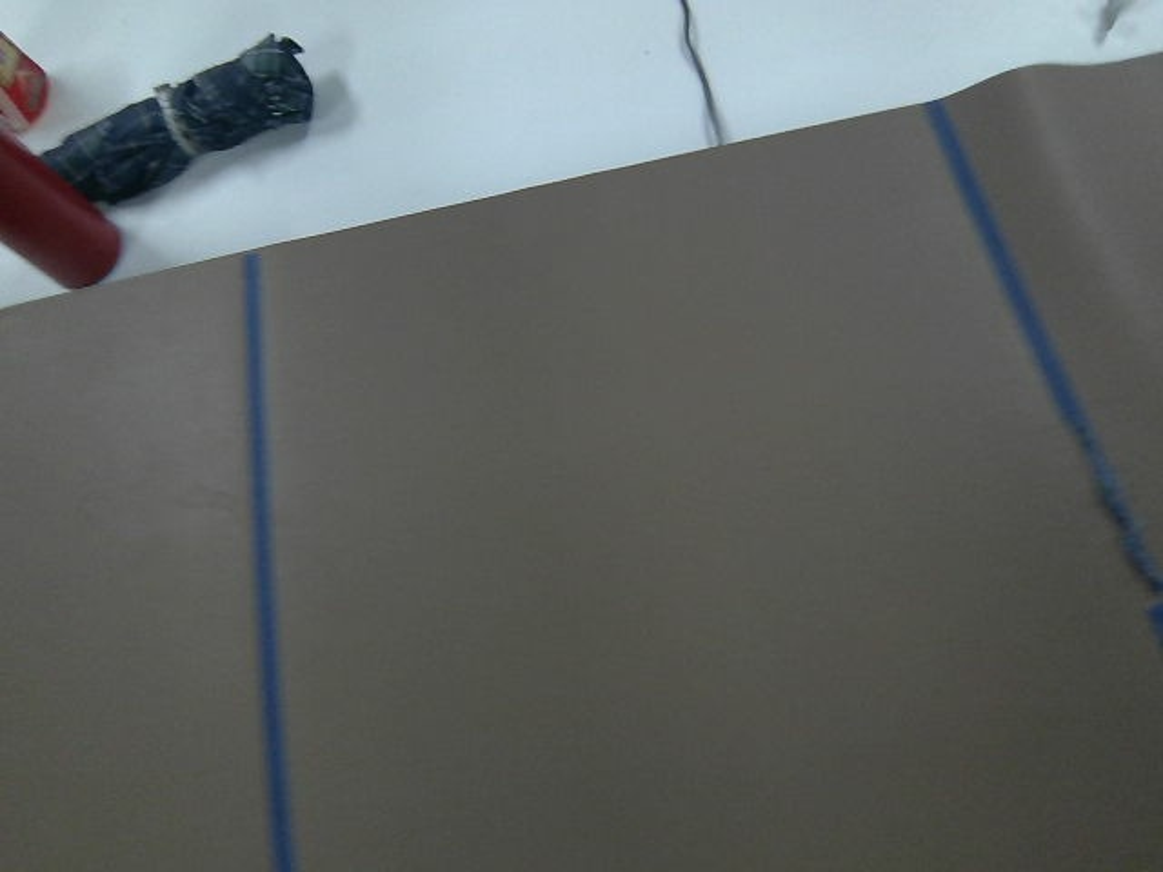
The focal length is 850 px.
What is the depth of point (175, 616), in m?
0.422
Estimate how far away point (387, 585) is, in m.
0.412
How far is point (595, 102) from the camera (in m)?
0.582
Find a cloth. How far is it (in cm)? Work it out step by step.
Location: (135, 149)
Opposite edges: (163, 85), (196, 154)
Span in the image = sqrt((196 - 163)**2 + (154 - 85)**2) = 76 px
Real span ~ 5.3 cm
Distance = focal length * real span / span in the image = 850 * 5.3 / 76 = 59.3 cm
